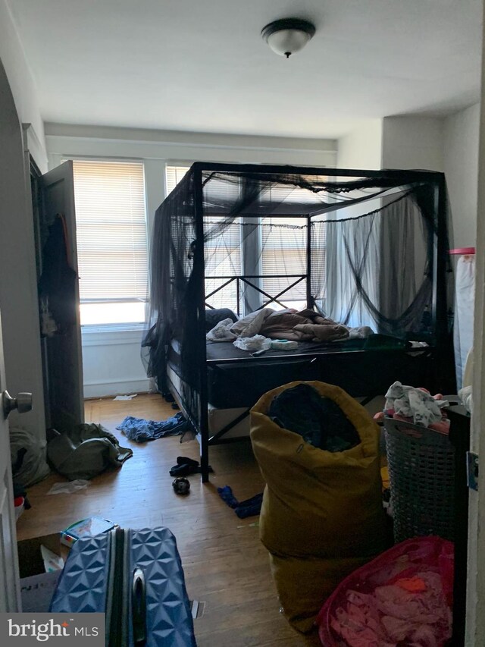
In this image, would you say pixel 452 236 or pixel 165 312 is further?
pixel 165 312

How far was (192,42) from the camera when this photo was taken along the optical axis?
272cm

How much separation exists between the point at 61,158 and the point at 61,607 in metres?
4.13

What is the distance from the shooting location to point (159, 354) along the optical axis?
4004 mm

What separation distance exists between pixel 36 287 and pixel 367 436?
2.22m

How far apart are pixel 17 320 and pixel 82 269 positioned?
1836mm

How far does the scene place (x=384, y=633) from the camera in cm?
132

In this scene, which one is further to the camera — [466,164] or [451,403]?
[466,164]

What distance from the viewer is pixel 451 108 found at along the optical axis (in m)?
3.95

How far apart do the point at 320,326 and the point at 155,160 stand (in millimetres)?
2489

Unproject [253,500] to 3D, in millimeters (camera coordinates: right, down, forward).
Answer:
(60, 969, 2461)

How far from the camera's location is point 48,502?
253cm

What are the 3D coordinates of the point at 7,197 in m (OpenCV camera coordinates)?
(-1.39, -0.74, 2.65)

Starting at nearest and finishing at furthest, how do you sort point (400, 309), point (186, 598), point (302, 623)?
1. point (186, 598)
2. point (302, 623)
3. point (400, 309)

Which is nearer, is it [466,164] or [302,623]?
[302,623]

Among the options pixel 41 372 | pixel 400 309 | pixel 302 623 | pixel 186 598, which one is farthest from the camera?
pixel 400 309

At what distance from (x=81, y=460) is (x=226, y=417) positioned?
0.97 meters

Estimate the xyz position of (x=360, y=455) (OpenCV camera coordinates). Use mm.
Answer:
(430, 481, 1637)

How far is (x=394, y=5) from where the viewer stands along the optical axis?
7.75 ft

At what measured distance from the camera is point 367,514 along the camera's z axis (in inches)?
64.1

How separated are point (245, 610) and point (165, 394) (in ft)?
9.41

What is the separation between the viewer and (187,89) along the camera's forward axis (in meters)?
3.45

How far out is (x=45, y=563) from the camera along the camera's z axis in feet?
5.77
